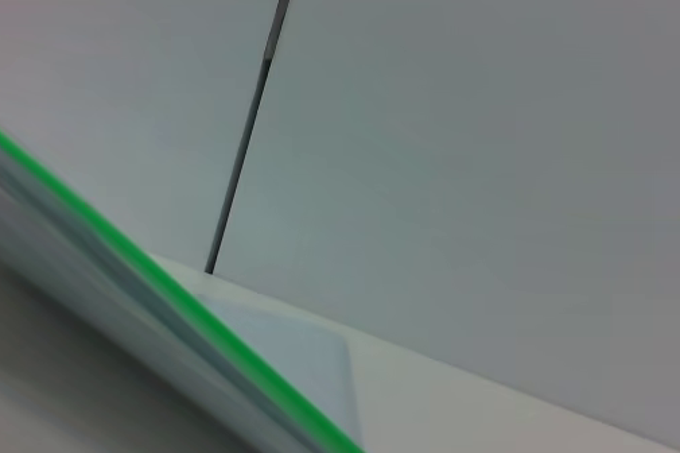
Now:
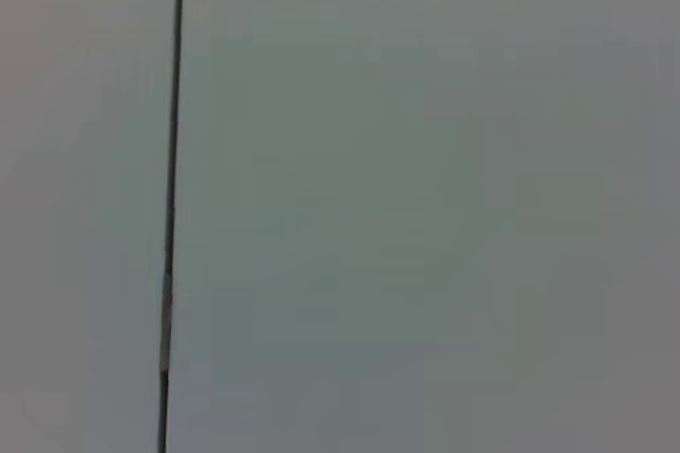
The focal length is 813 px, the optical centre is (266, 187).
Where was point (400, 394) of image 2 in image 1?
[491, 137]
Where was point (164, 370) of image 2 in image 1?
[268, 59]
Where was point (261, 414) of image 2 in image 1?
[349, 123]
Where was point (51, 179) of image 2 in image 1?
out of view
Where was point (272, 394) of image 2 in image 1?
[364, 106]
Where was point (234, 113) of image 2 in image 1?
out of view
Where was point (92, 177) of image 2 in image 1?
out of view
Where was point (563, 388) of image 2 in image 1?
[661, 171]
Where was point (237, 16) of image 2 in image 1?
out of view
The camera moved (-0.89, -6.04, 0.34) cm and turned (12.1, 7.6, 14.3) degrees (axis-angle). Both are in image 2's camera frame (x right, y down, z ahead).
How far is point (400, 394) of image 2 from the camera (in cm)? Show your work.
In image 1: (491, 137)
Lens distortion: small
Corrected for the turn = (491, 137) rotated by (-12.1, -7.6, -14.3) degrees = (382, 267)
Shift in y = 267 − 394 = -127 px
Pixels from centre = 267 − 187 = 80 px
Depth = (focal length × move down − pixels from centre × move ahead) ÷ shift = (813 × (-6.04) − 80 × 0.34) ÷ (-127) = (-4910.52 − 27.2) ÷ (-127) = -4937.72 ÷ (-127) = 38.9 cm
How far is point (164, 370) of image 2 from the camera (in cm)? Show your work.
In image 1: (268, 59)
Lens distortion: small
Corrected for the turn = (268, 59) rotated by (-12.1, -7.6, -14.3) degrees = (150, 247)
Shift in y = 247 − 370 = -123 px
Pixels from centre = 247 − 187 = 60 px
Depth = (focal length × move down − pixels from centre × move ahead) ÷ shift = (813 × (-6.04) − 60 × 0.34) ÷ (-123) = (-4910.52 − 20.4) ÷ (-123) = -4930.92 ÷ (-123) = 40.1 cm
